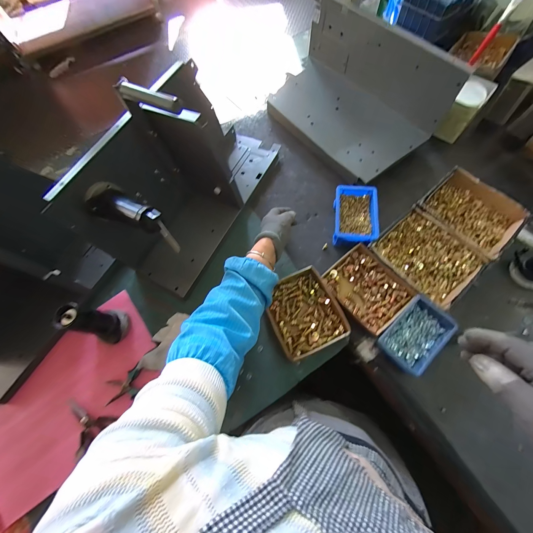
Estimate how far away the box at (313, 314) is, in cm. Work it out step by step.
Endpoints: (283, 277), (319, 350)
Real size ~ 18.1 cm
Apparent size = sqrt((319 - 283)**2 + (350 - 277)**2) = 81 px
Focal length ~ 250 px
Distance = focal length * real size / apparent size = 250 * 18.1 / 81 = 55.9 cm
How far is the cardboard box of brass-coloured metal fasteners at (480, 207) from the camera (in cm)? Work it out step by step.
Endpoints: (437, 184), (512, 238)
Real size ~ 23.7 cm
Apparent size = sqrt((512 - 437)**2 + (238 - 184)**2) = 92 px
Distance = focal length * real size / apparent size = 250 * 23.7 / 92 = 64.4 cm
